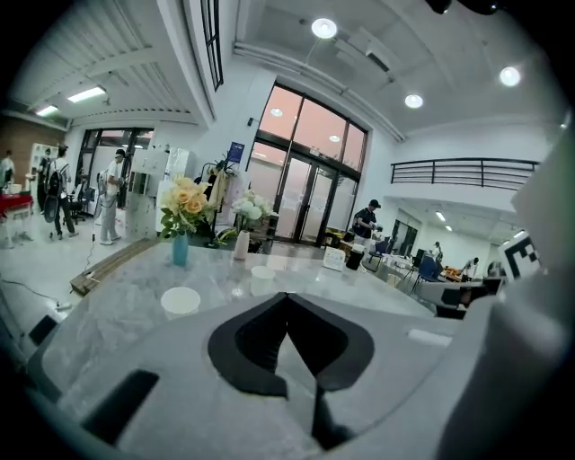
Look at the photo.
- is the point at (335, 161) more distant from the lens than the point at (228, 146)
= Yes.
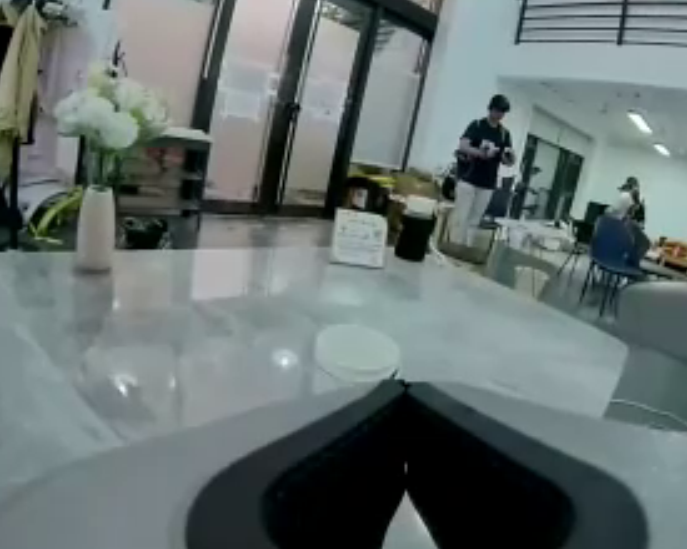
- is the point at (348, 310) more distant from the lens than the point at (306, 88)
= No.
